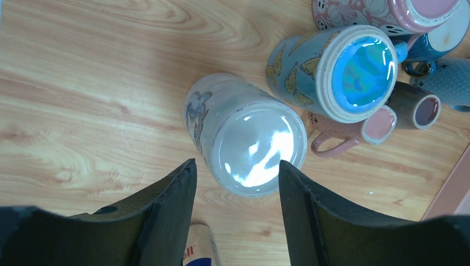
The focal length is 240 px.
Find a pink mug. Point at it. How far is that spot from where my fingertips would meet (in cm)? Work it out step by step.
Where the fingertips would meet: pixel (237, 163), depth ≈ 14.9 cm
Pink mug: pixel (402, 16), depth ≈ 19.8 cm
Ahead = object depth - fingertip depth = 19.8 - 14.9 = 4.9 cm
Right of the fingertips ≈ 13.8 cm
Down from the fingertips ≈ -11.7 cm
Total distance = √(ahead² + right² + down²) = √(4.9² + 13.8² + (-11.7)²) = 18.7 cm
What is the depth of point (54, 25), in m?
0.225
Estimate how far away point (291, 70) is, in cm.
23.6
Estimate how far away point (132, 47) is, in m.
0.249
